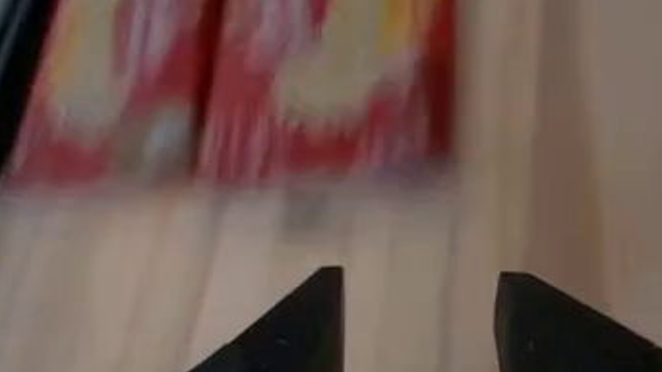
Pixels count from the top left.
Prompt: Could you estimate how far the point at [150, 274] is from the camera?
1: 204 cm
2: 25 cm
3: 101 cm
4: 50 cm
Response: 2

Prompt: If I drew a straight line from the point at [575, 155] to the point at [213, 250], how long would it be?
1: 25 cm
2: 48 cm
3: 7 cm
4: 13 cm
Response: 4

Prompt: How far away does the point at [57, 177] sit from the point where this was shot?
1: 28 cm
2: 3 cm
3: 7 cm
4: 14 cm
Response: 1

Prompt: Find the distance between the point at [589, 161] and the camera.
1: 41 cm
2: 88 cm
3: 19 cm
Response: 3

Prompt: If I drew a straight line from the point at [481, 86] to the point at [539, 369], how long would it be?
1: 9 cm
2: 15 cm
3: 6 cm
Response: 2

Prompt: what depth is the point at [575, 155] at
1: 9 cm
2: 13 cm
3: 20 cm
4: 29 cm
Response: 3

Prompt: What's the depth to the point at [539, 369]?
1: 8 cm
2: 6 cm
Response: 1

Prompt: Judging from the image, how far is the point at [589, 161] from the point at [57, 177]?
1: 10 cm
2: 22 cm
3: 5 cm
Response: 2

